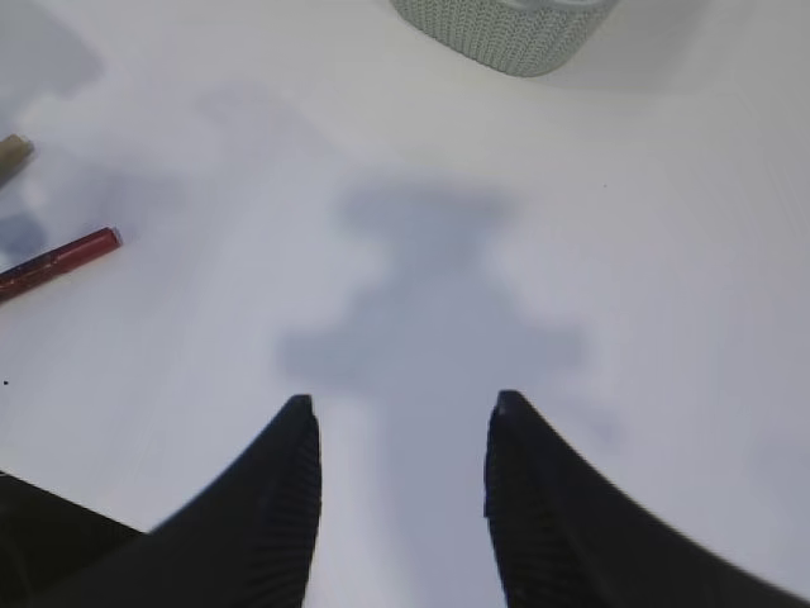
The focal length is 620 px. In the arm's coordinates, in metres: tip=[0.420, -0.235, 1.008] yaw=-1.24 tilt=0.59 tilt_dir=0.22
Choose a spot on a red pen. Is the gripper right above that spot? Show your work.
Red pen: pixel (66, 259)
Where the gripper would land: (363, 393)
Gap right in the image ≈ -0.161 m
Gap up in the image ≈ 0.074 m
Image right, in the arm's axes = (cos(yaw), sin(yaw)) = (cos(-1.24), sin(-1.24)) = (0.325, -0.946)
Image up, in the arm's axes = (-sin(yaw), cos(yaw)) = (0.946, 0.325)
Move = gap right × image right + gap up × image up = -0.161 × (0.325, -0.946) + 0.074 × (0.946, 0.325) = (0.018, 0.176) m
New position = tip + move = (0.420, -0.235) + (0.018, 0.176) = (0.438, -0.059) m
Distance to move = √(0.018² + 0.176²) = 0.177 m
Lined up (within 0.02 m)? 0.177 ≥ 0.02, so no
